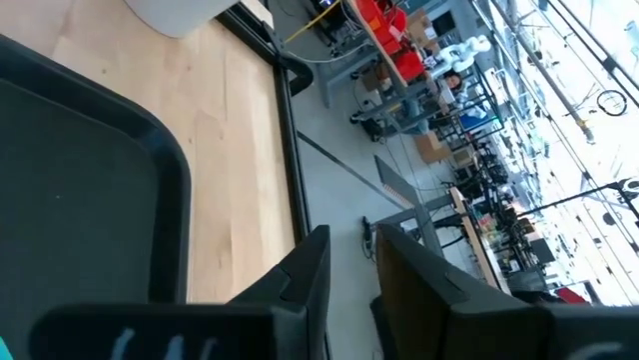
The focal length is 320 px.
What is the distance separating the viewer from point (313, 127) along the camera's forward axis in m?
2.67

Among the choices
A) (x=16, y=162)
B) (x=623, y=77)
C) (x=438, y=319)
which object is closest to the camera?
(x=438, y=319)

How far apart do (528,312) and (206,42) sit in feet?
1.63

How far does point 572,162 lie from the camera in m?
3.99

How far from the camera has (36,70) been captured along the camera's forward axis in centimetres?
22.8

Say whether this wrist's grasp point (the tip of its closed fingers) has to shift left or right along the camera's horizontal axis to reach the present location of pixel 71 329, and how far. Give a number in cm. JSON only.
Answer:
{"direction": "left", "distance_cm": 3.8}

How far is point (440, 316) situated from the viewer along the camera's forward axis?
0.06 metres

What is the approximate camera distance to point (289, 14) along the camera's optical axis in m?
3.20

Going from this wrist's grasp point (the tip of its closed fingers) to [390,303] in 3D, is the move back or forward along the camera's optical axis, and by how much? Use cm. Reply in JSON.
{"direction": "back", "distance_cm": 2.1}

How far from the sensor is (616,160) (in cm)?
370.7

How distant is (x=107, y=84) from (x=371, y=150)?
3.57 meters

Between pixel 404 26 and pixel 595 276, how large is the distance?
3223 mm

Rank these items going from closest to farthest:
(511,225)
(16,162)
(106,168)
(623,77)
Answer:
1. (16,162)
2. (106,168)
3. (511,225)
4. (623,77)

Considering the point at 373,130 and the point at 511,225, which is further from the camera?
the point at 373,130

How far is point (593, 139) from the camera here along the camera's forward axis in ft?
12.72

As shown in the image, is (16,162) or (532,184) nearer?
(16,162)

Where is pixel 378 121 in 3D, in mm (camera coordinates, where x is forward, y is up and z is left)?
(3745, 694, -673)

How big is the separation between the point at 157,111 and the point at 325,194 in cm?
207.7

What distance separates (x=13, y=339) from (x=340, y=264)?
6.765 feet

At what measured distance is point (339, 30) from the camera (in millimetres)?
3793

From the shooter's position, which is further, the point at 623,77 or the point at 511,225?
the point at 623,77

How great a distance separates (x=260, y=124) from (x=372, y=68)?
3.51 metres

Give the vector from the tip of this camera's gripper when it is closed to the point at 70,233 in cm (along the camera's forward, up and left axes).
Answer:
(10.9, -1.7, 18.2)

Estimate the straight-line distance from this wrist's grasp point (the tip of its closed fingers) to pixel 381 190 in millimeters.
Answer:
3428

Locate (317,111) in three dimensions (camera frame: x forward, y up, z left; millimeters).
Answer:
(2872, 621, 36)

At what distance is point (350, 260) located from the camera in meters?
2.30

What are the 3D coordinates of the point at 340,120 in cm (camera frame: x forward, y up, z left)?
(330.0, 62.1, -20.4)
